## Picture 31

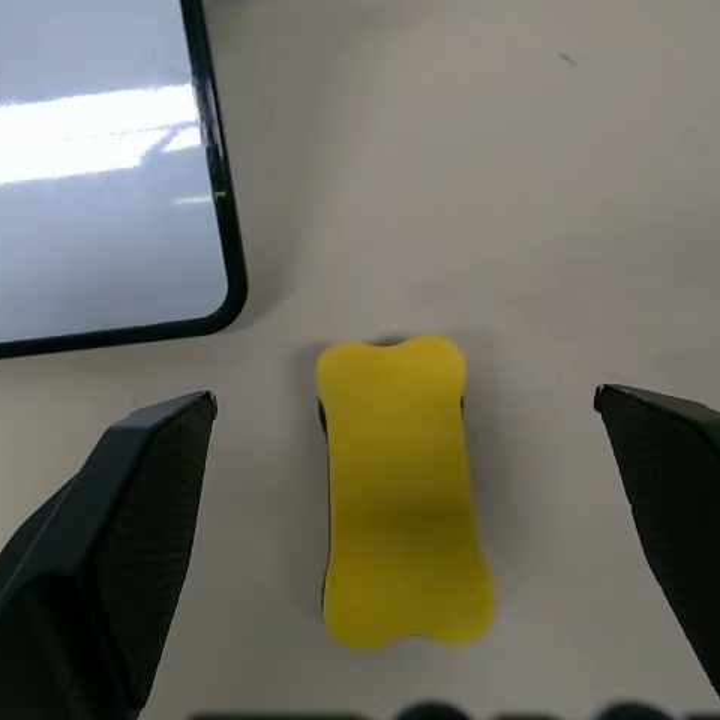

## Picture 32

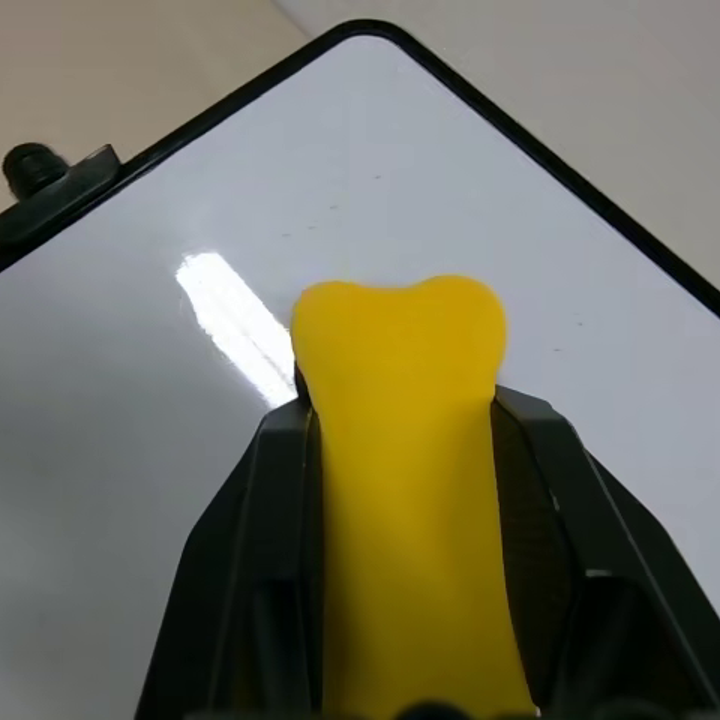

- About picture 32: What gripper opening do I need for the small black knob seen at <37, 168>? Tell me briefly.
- roughly 1.1 cm
